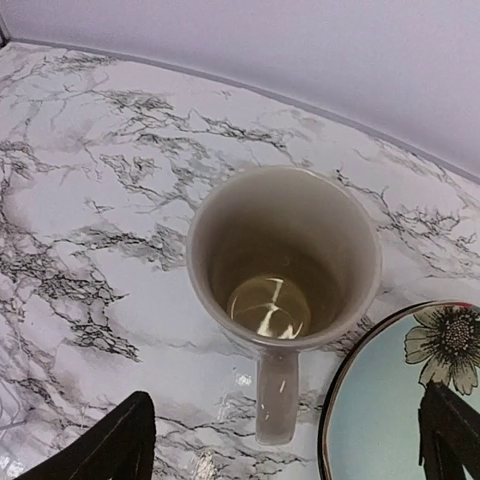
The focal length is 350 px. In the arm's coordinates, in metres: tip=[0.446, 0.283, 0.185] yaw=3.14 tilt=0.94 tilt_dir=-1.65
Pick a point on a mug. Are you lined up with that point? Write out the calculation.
Mug: pixel (284, 250)
Where the gripper would land, going straight down: (271, 409)
Offset right in the picture ≈ 0.012 m
Offset up in the picture ≈ 0.101 m
Picture right, in the arm's axes = (cos(yaw), sin(yaw)) = (cos(3.14), sin(3.14)) = (-1.000, 0.002)
Picture up, in the arm's axes = (-sin(yaw), cos(yaw)) = (-0.002, -1.000)
Move = offset right * picture right + offset up * picture up = 0.012 * (-1.000, 0.002) + 0.101 * (-0.002, -1.000) = (-0.012, -0.101) m
Target = tip + move = (0.446, 0.283) + (-0.012, -0.101) = (0.434, 0.182) m
Length of the move = sqrt((-0.012)^2 + (-0.101)^2) = 0.102 m
Lined up (within 0.02 m)? 0.102 >= 0.02, so no
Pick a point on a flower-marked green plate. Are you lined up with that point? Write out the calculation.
Flower-marked green plate: pixel (453, 344)
Where the gripper would land, going straight down: (271, 409)
Offset right in the picture ≈ 0.153 m
Offset up in the picture ≈ 0.039 m
Picture right, in the arm's axes = (cos(yaw), sin(yaw)) = (cos(3.14), sin(3.14)) = (-1.000, 0.002)
Picture up, in the arm's axes = (-sin(yaw), cos(yaw)) = (-0.002, -1.000)
Move = offset right * picture right + offset up * picture up = 0.153 * (-1.000, 0.002) + 0.039 * (-0.002, -1.000) = (-0.153, -0.039) m
Target = tip + move = (0.446, 0.283) + (-0.153, -0.039) = (0.293, 0.244) m
Length of the move = sqrt((-0.153)^2 + (-0.039)^2) = 0.158 m
Lined up (within 0.02 m)? 0.158 >= 0.02, so no
